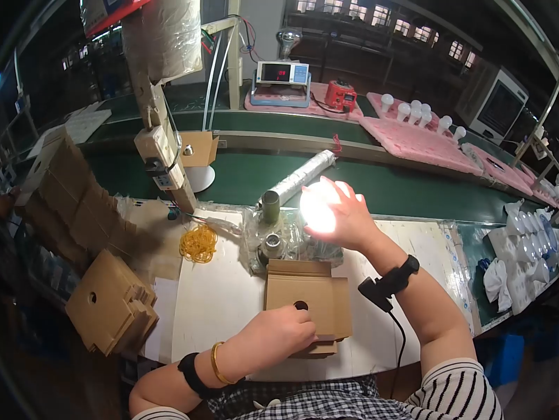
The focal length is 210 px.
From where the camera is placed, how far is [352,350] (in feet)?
1.18

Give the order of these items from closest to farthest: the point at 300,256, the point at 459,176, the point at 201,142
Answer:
the point at 300,256 → the point at 201,142 → the point at 459,176

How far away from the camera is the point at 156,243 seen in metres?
0.49

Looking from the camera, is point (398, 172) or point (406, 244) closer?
point (406, 244)

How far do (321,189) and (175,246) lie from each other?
37.1 centimetres

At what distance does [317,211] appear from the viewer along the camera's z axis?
36.8cm

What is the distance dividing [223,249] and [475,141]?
1.93m

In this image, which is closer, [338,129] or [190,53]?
[190,53]

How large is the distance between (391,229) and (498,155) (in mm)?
1678

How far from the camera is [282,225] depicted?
489mm

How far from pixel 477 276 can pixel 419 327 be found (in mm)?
467

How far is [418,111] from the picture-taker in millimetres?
832

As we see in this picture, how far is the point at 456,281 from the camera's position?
0.44 meters

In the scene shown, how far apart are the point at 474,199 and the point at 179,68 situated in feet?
3.69

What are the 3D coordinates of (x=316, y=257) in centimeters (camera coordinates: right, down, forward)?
(8.2, 10.6, 46.5)

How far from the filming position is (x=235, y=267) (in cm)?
46.2

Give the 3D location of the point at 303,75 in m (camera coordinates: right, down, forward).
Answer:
(0.088, -0.552, 0.753)

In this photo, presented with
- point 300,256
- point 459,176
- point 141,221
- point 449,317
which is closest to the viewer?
point 449,317

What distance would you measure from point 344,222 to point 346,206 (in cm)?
3.3

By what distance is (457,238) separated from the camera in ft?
1.73

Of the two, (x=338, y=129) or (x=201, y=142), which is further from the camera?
(x=338, y=129)

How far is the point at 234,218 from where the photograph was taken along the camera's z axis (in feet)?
1.76

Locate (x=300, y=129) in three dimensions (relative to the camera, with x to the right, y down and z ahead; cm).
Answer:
(9.1, -36.8, 93.5)
